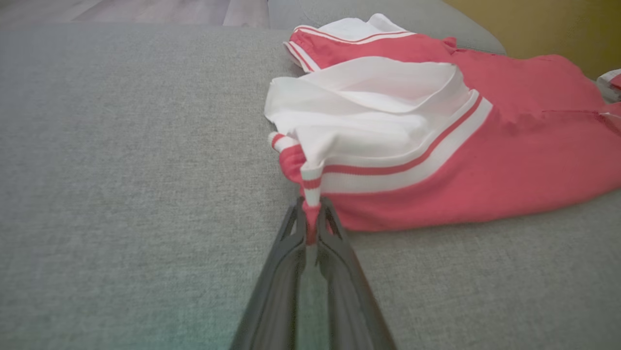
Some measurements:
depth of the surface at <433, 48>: 8.3 in.
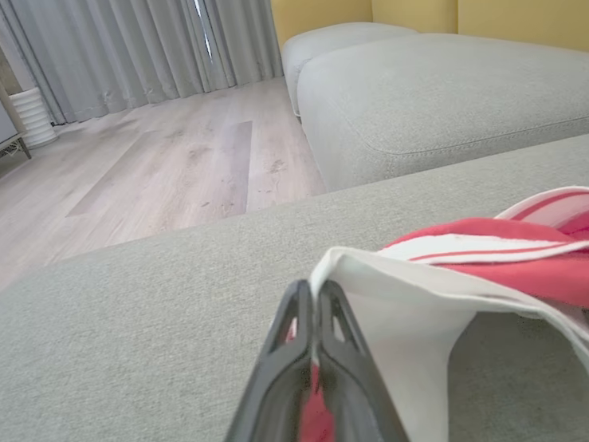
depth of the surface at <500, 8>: 45.4 in.
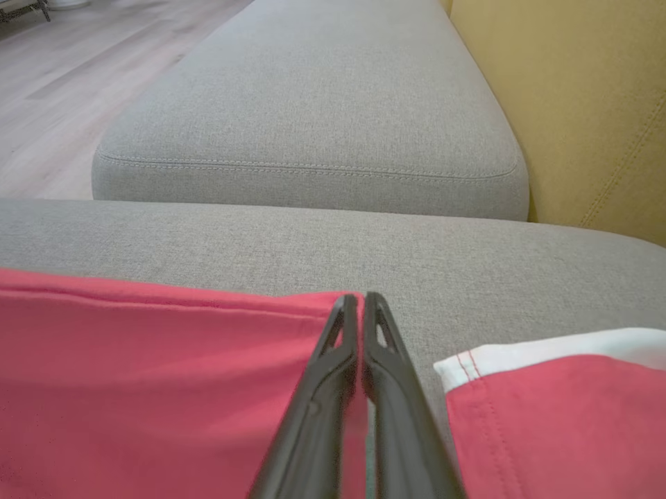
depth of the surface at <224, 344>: 5.0 in.
